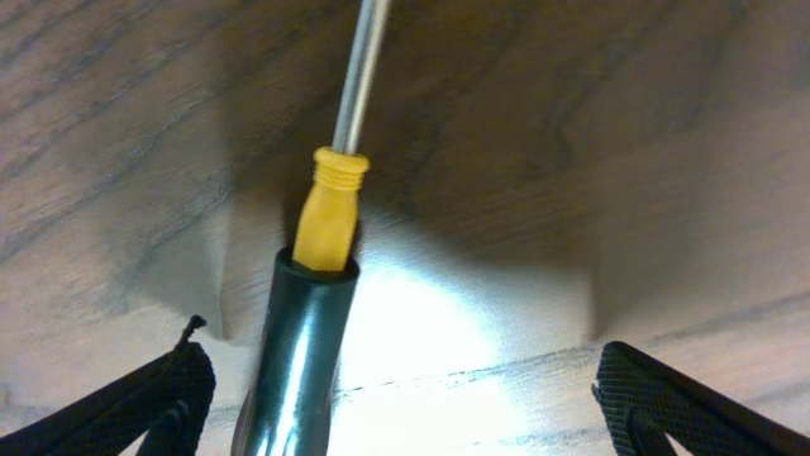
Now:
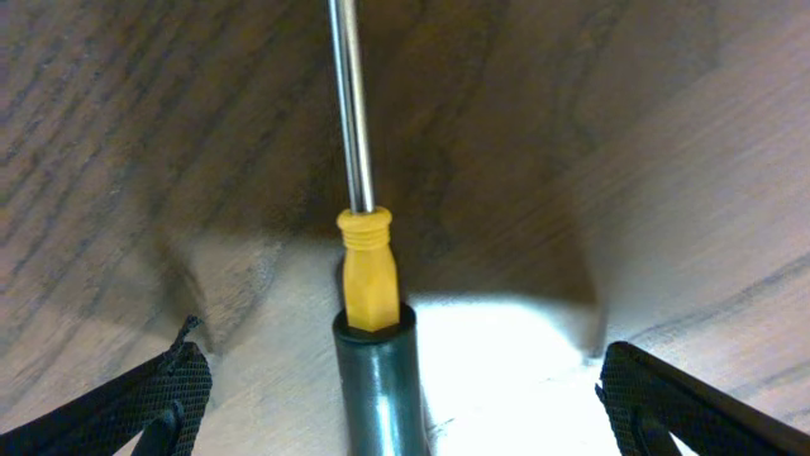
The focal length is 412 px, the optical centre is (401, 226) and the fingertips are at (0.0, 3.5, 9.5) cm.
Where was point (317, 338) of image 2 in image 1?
[253, 270]
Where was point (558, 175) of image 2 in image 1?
[532, 182]
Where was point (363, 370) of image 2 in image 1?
[295, 306]
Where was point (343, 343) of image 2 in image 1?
[282, 276]
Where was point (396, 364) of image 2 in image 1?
[328, 309]
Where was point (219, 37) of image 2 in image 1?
out of view
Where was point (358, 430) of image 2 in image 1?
[269, 367]
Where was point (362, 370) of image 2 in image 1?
[294, 305]
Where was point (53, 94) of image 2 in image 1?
out of view
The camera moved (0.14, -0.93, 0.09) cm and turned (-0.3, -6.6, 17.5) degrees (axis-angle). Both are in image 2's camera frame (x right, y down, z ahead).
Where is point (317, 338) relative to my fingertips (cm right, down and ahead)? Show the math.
Same point in image 1: (253, 270)
Lens distortion: small
With the camera's turn undone = (253, 270) rotated by (0.3, 6.6, -17.5) degrees = (323, 301)
Shift in y = 301 − 338 = -37 px
Pixels from centre = 301 − 226 = 75 px
Depth = (focal length × move down − pixels from centre × move ahead) / shift = (412 × (-0.93) − 75 × 0.09) / (-37) = (-383.16 − 6.75) / (-37) = -389.91 / (-37) = 10.5 cm
Right of the camera = (x − centre x) × depth / focal length = (317 − 401) × 10.5 / 412 = -2.1 cm
Down from the camera = (y − centre y) × depth / focal length = (338 − 226) × 10.5 / 412 = 2.9 cm
From the fingertips = (right, down, depth) − fingertips = (-2.1, 2.9, 10.5) − (0.0, 3.5, 9.5) = (-2.1, -0.6, 1.0) cm
Between the fingers? maybe
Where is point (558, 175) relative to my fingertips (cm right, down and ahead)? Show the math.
Same point in image 1: (532, 182)
Lens distortion: small
With the camera's turn undone = (532, 182) rotated by (0.3, 6.6, -17.5) degrees = (565, 132)
Shift in y = 132 − 175 = -43 px
Pixels from centre = 132 − 226 = -94 px
Depth = (focal length × move down − pixels from centre × move ahead) / shift = (412 × (-0.93) − (-94) × 0.09) / (-43) = (-383.16 − (-8.46)) / (-43) = -374.7 / (-43) = 8.7 cm
Right of the camera = (x − centre x) × depth / focal length = (558 − 401) × 8.7 / 412 = 3.3 cm
Down from the camera = (y − centre y) × depth / focal length = (175 − 226) × 8.7 / 412 = -1.1 cm
From the fingertips = (right, down, depth) − fingertips = (3.3, -1.1, 8.7) − (0.0, 3.5, 9.5) = (3.3, -4.6, -0.8) cm
Between the fingers? no
